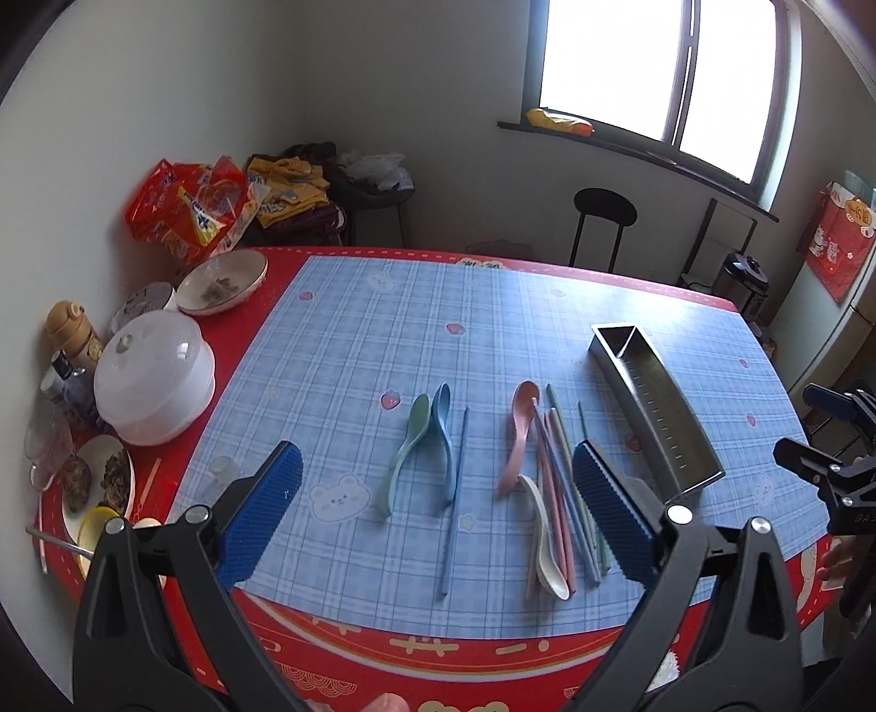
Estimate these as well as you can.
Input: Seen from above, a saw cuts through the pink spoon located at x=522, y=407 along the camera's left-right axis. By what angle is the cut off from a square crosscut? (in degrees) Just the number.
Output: 19
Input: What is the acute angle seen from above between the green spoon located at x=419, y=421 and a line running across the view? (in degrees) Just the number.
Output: 74
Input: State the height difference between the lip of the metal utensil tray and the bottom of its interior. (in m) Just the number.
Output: 0.040
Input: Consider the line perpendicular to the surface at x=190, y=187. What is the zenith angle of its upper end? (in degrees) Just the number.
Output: 42
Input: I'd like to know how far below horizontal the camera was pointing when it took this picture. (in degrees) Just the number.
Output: 47
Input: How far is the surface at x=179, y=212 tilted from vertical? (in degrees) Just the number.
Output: 36
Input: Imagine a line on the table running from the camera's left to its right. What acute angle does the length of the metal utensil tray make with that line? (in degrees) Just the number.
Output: 80
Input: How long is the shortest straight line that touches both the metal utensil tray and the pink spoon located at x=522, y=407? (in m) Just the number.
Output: 0.110
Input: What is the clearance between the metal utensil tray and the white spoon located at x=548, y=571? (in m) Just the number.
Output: 0.150
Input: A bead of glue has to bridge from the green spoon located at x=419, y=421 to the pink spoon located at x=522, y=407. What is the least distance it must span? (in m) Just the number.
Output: 0.093
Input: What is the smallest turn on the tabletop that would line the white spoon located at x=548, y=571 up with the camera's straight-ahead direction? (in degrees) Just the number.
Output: 12
